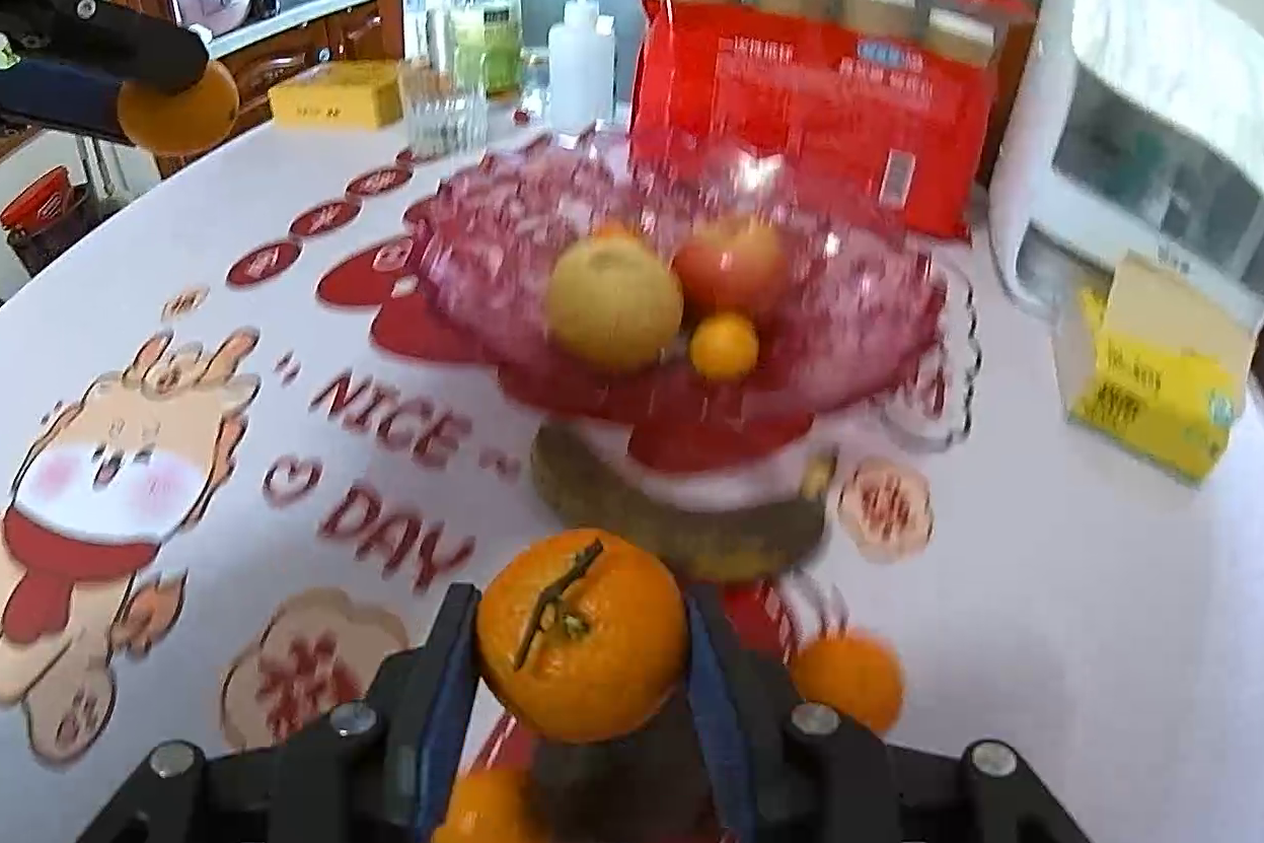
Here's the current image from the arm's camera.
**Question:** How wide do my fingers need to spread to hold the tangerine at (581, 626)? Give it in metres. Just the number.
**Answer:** 0.038

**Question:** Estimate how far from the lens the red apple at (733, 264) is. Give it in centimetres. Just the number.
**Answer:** 30.5

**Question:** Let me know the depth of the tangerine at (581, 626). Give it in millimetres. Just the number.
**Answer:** 100

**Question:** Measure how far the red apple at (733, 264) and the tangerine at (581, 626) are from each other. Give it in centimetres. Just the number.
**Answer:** 25.1

